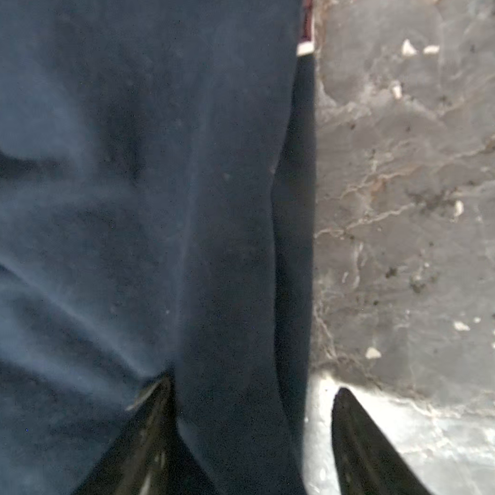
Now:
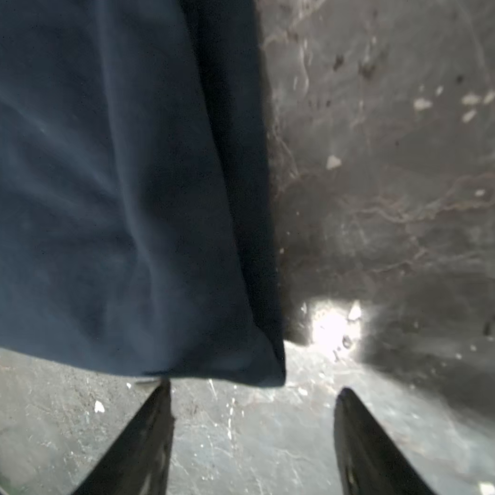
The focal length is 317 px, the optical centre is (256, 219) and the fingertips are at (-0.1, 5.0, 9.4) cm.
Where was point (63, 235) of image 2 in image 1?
[68, 421]
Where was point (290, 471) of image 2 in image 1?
out of view
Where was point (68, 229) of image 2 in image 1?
[75, 412]
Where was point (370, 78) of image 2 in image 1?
[419, 293]
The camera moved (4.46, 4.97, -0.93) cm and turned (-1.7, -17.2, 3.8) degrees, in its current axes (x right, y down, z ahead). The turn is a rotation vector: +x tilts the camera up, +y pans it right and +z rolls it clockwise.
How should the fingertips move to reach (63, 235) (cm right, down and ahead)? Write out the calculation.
Same point in image 1: (68, 421)
Lens distortion: small
With the camera's turn undone = (68, 421) rotated by (1.7, 17.2, -3.8) degrees = (193, 394)
Parallax in y = 394 - 235 = 159 px
Pixels from centre = 394 - 219 = 175 px
Depth = (focal length * move down - pixels from centre * move ahead) / parallax = (317 * 4.97 - 175 * (-0.93)) / 159 = (1575.49 - (-162.75)) / 159 = 1738.24 / 159 = 10.9 cm
Right of the camera = (x - centre x) * depth / focal length = (63 - 256) * 10.9 / 317 = -6.6 cm
Down from the camera = (y - centre y) * depth / focal length = (235 - 219) * 10.9 / 317 = 0.6 cm
Offset = (right, down, depth) - fingertips = (-6.6, 0.6, 10.9) - (-0.1, 5.0, 9.4) = (-6.5, -4.4, 1.5) cm
Is that point where the fingertips would close? no
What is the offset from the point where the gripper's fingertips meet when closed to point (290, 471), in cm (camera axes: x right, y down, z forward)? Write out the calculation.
Same point in image 1: out of view, so can't triangulate
Estimated depth ~ 13.3 cm
Right of the camera ~ 1.4 cm
Down from the camera ~ 9.9 cm
Offset = (right, down, depth) - fingertips = (1.4, 9.9, 13.3) - (-0.1, 5.0, 9.4) = (1.5, 4.9, 3.9) cm
Is that point where the fingertips would close? no
